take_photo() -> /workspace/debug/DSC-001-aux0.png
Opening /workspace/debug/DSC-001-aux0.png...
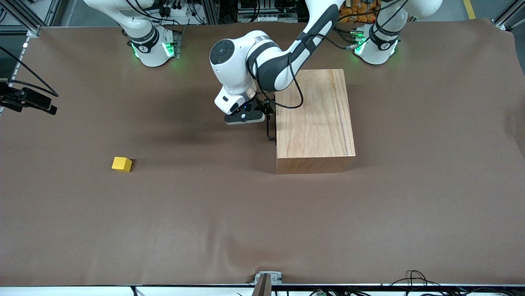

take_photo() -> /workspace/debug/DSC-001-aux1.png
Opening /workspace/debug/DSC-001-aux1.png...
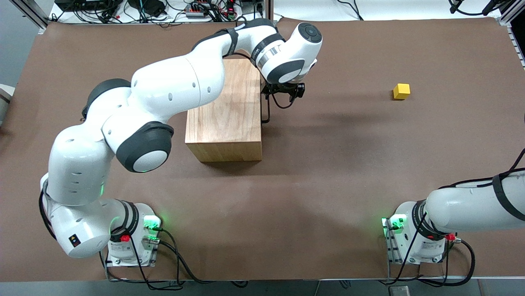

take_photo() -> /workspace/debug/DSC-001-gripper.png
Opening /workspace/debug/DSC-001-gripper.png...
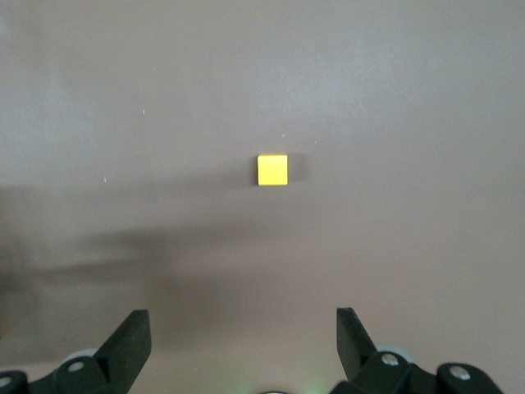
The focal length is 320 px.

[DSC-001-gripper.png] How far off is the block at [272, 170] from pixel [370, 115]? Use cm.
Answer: Roughly 19.9 cm.
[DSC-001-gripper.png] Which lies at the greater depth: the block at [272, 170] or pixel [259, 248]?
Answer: Looks like pixel [259, 248].
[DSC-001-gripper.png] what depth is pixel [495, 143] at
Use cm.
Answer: Around 56.0 cm.
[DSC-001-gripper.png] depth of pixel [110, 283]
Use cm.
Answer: Looks like 64.8 cm.
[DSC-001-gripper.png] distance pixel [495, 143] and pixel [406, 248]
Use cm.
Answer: I'd say 24.3 cm.
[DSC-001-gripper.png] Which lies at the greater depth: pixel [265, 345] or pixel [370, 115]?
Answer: pixel [265, 345]
